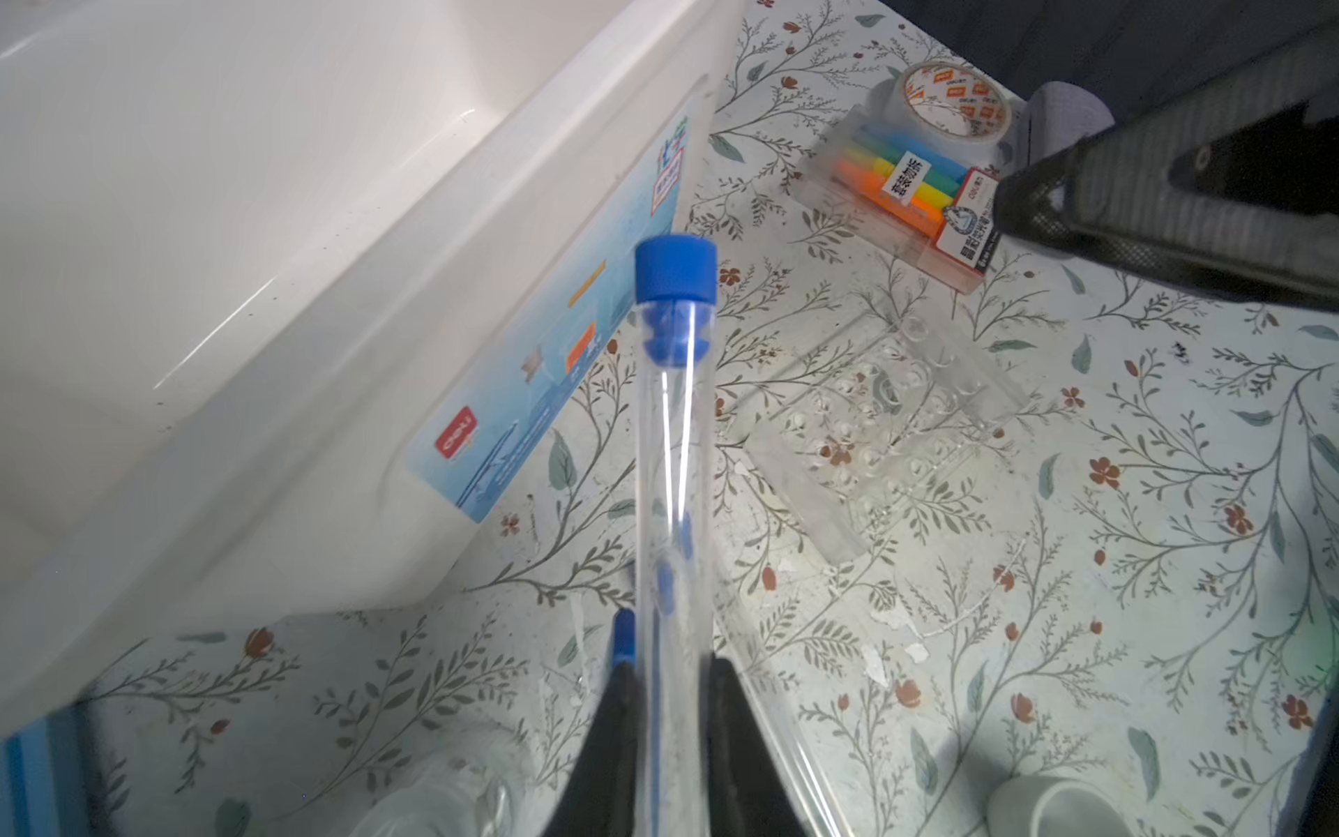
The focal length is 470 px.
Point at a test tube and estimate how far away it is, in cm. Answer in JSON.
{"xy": [676, 259], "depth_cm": 8.2}
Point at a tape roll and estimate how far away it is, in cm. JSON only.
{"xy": [950, 109], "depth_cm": 39.9}
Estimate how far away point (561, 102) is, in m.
0.108
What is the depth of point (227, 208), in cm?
24.4
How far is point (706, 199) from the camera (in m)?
0.335
